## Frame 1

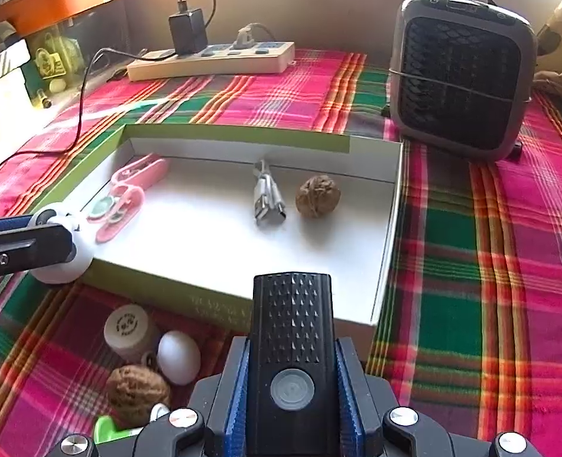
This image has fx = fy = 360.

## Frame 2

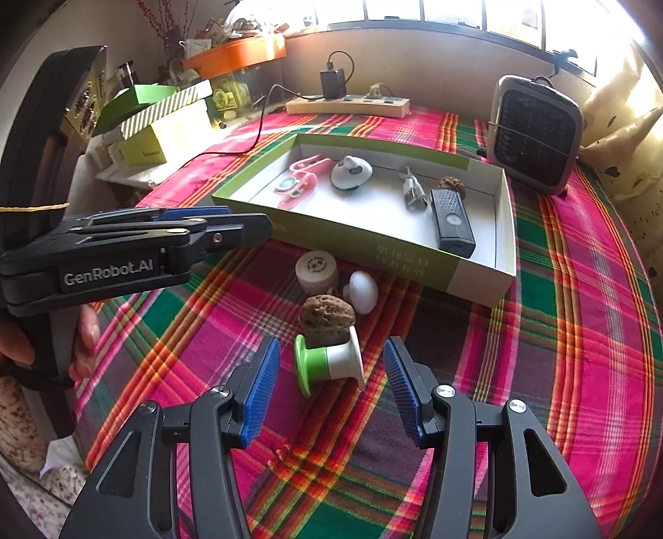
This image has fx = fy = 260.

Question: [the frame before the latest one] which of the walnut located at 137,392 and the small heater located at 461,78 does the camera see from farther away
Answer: The small heater.

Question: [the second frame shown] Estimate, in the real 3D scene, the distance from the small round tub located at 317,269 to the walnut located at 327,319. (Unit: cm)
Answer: 4.1 centimeters.

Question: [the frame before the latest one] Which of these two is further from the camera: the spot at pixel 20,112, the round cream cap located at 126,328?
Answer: The spot at pixel 20,112.

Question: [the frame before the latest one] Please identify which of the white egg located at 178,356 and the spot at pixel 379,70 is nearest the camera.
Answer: The white egg located at 178,356.

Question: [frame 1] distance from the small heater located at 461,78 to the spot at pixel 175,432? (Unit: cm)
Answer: 28.4 centimeters.

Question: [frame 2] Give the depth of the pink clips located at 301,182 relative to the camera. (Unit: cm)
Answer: 22.3 centimeters.

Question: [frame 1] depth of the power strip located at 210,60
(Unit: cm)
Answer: 45.8 centimeters.

